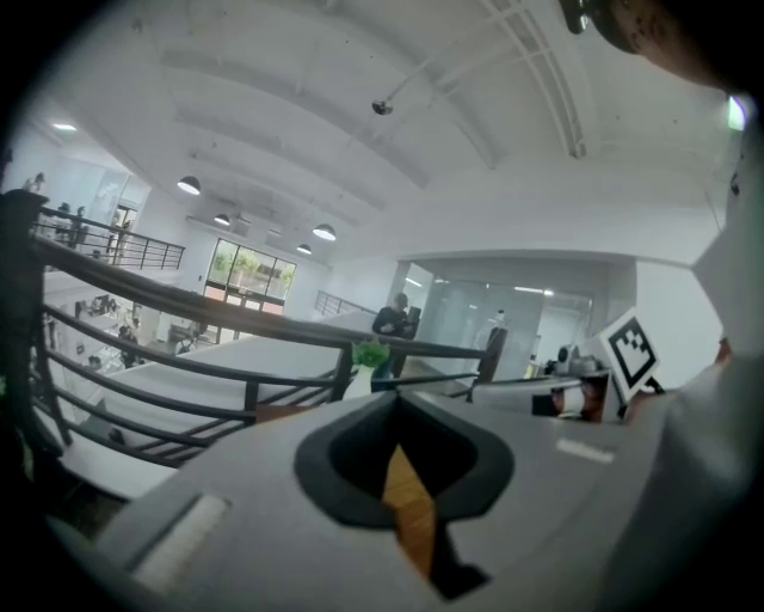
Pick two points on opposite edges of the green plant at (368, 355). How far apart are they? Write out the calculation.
Actual size ≈ 13.2 cm
Opposite edges: (352, 355), (389, 355)
Size in the image = 389 − 352 = 37 px
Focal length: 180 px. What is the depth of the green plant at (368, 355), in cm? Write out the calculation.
Distance = focal length × actual size / size in the image = 180 × 13.2 / 37 = 64.2 cm
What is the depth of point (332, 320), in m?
2.26
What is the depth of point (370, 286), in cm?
456.2
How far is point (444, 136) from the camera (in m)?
2.13
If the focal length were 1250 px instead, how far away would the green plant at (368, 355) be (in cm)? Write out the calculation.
Distance = focal length × actual size / size in the image = 1250 × 13.2 / 37 = 445.9 cm
